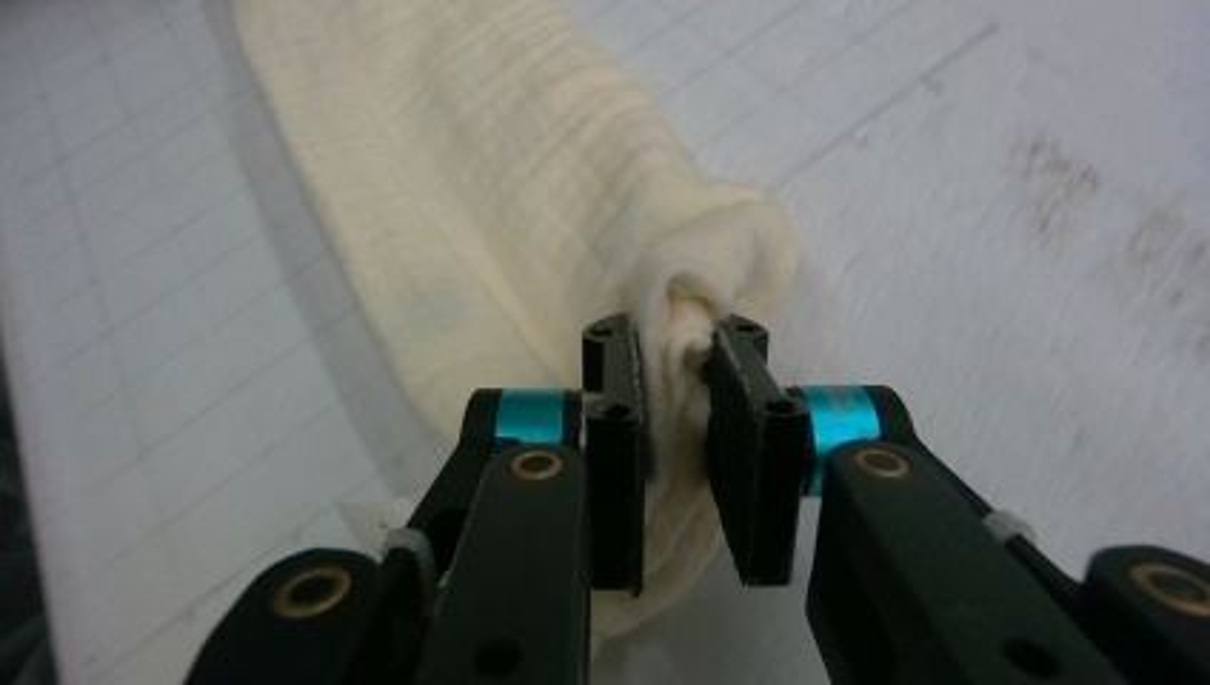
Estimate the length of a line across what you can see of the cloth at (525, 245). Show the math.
Real size ~ 7.6 cm
Endpoints: (389, 349), (672, 133)
Size in the image = sqrt((672 - 389)**2 + (349 - 133)**2) = 356 px
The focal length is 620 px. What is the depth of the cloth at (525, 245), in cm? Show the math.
Distance from the camera = focal length * real size / size in the image = 620 * 7.6 / 356 = 13.2 cm
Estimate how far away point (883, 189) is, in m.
0.130
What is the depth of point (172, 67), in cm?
20.2
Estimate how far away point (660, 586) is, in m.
0.088
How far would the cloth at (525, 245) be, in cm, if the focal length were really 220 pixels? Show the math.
Distance from the camera = focal length * real size / size in the image = 220 * 7.6 / 356 = 4.7 cm
